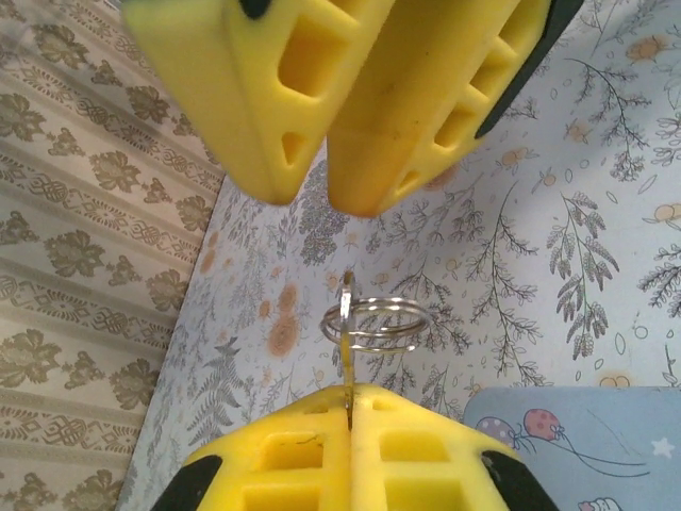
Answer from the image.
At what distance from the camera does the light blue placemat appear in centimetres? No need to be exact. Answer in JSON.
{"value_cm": 14}

